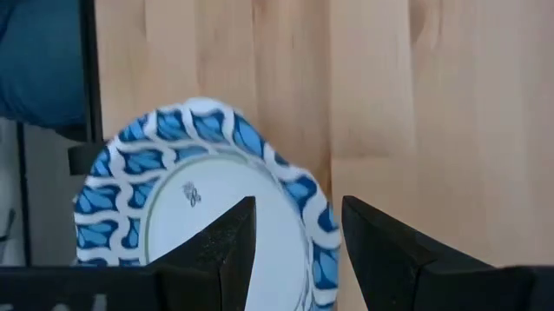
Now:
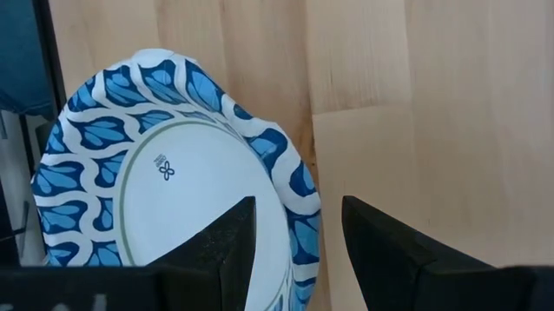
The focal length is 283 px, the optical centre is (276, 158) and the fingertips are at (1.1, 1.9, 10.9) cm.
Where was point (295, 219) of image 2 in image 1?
[320, 251]
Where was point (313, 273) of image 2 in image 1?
[333, 298]
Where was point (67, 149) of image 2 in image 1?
[110, 174]
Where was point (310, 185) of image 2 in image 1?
[334, 223]
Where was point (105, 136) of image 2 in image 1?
[144, 164]
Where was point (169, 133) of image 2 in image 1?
[200, 164]
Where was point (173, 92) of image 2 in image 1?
[217, 135]
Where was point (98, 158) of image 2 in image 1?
[135, 183]
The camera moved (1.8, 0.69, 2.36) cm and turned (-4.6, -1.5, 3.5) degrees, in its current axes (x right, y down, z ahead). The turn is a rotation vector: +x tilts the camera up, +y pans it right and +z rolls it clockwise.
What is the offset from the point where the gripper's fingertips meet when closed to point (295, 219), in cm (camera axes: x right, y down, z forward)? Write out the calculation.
Match in image 1: (320, 251)
Lens distortion: small
With the camera's turn undone = (320, 251) rotated by (4.6, 1.5, -3.5) degrees = (331, 224)
Shift in x = 331 − 295 = 36 px
Pixels from centre = 331 − 276 = 55 px
Depth = (focal length × move right − pixels from centre × move ahead) ÷ shift = (283 × 1.8 − 55 × 2.36) ÷ 36 = (509.4 − 129.8) ÷ 36 = 379.6 ÷ 36 = 10.5 cm
Right of the camera = (x − centre x) × depth ÷ focal length = (295 − 276) × 10.5 ÷ 283 = 0.7 cm
Down from the camera = (y − centre y) × depth ÷ focal length = (219 − 158) × 10.5 ÷ 283 = 2.3 cm
Offset = (right, down, depth) − fingertips = (0.7, 2.3, 10.5) − (1.1, 1.9, 10.9) = (-0.4, 0.4, -0.4) cm
Between the fingers? yes
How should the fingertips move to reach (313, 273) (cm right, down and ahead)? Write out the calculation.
Match in image 1: (333, 298)
Lens distortion: small
With the camera's turn undone = (333, 298) rotated by (4.6, 1.5, -3.5) degrees = (346, 268)
Shift in x = 346 − 313 = 33 px
Pixels from centre = 346 − 276 = 70 px
Depth = (focal length × move right − pixels from centre × move ahead) ÷ shift = (283 × 1.8 − 70 × 2.36) ÷ 33 = (509.4 − 165.2) ÷ 33 = 344.2 ÷ 33 = 10.4 cm
Right of the camera = (x − centre x) × depth ÷ focal length = (313 − 276) × 10.4 ÷ 283 = 1.4 cm
Down from the camera = (y − centre y) × depth ÷ focal length = (273 − 158) × 10.4 ÷ 283 = 4.2 cm
Offset = (right, down, depth) − fingertips = (1.4, 4.2, 10.4) − (1.1, 1.9, 10.9) = (0.3, 2.3, -0.5) cm
Between the fingers? no
